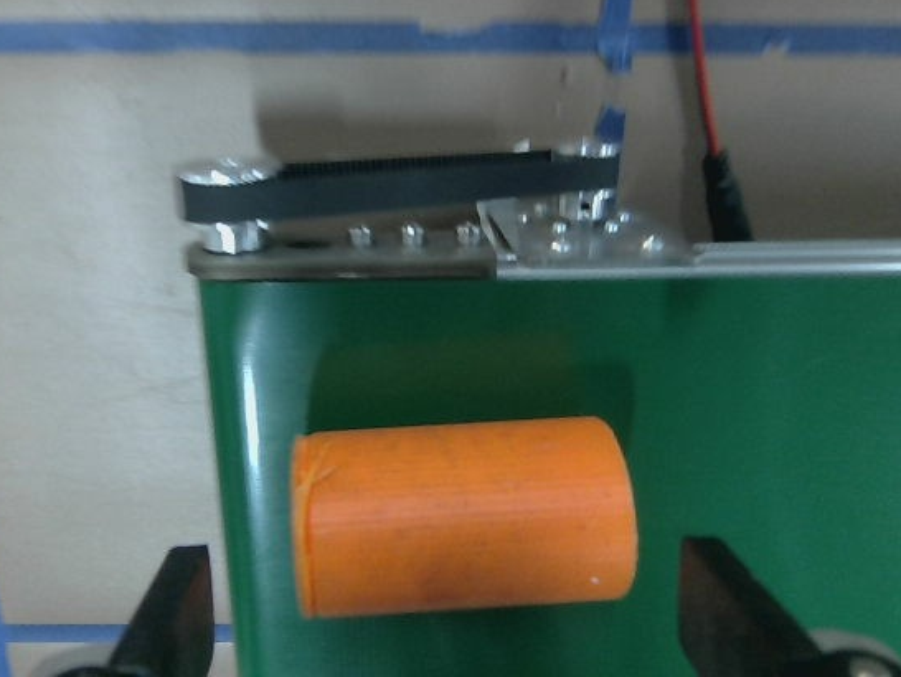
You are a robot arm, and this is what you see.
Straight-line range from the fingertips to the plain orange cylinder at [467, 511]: one inch.
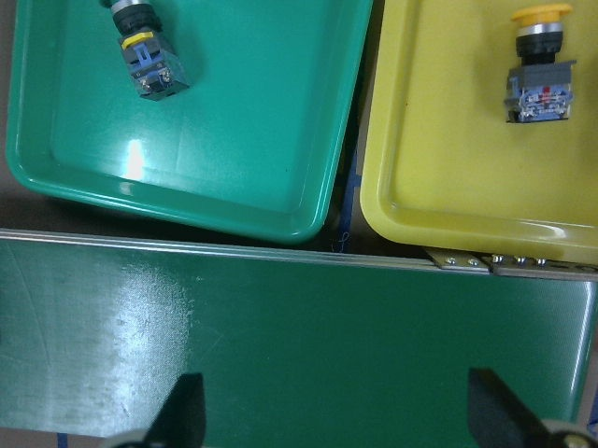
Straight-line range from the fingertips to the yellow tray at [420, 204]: nine inches.
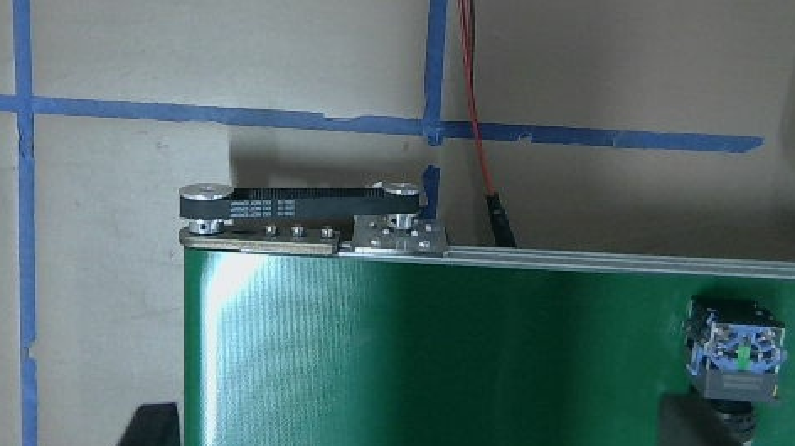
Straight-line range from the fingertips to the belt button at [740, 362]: ten inches.
